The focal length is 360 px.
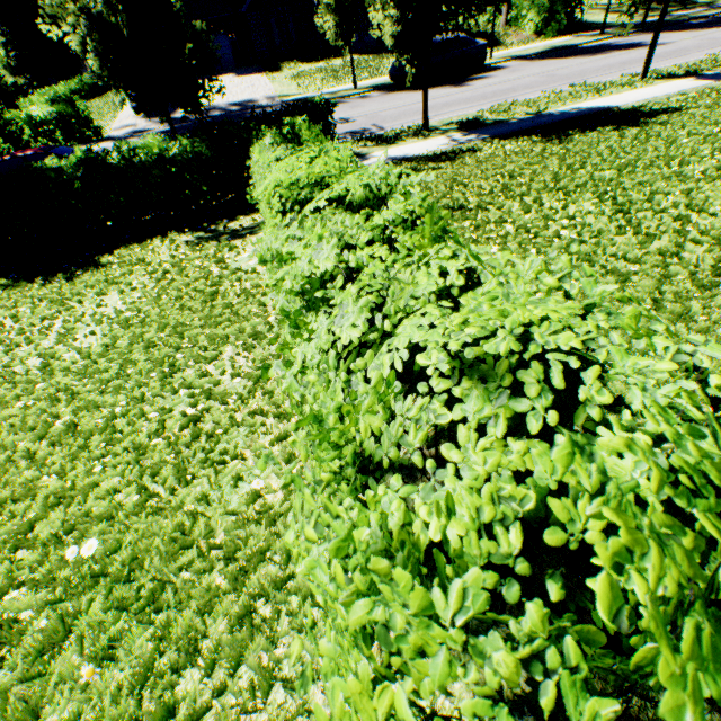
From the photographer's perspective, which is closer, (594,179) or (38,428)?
(38,428)

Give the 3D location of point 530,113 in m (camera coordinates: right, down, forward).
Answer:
(5.43, -7.93, 11.55)

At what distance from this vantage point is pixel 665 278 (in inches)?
139

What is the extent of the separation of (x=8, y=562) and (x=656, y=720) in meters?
3.37

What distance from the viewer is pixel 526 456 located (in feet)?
3.37

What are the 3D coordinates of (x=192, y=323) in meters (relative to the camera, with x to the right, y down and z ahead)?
(-2.09, -0.45, 4.47)

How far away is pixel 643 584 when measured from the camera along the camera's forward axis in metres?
0.73

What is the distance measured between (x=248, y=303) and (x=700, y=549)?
444cm

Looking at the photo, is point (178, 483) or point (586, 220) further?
point (586, 220)

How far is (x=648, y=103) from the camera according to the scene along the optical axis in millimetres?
10531

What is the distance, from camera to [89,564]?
2078 millimetres

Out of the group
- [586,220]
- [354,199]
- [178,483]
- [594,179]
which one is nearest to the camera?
[178,483]

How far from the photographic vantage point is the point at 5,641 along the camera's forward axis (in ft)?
5.57

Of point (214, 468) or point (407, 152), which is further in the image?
point (407, 152)

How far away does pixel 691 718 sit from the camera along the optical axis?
44 centimetres

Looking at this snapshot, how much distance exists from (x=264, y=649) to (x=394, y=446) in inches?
45.1

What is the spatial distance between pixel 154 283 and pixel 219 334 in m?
2.68

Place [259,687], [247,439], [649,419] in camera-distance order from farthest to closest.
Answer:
1. [247,439]
2. [259,687]
3. [649,419]

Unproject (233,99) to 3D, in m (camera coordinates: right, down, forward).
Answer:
(-7.94, -16.35, 22.59)

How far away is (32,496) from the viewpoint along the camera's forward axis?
263 cm

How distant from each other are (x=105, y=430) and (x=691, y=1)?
43242 mm

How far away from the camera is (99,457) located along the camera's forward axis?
2.90 meters

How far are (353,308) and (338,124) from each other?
16.3 m
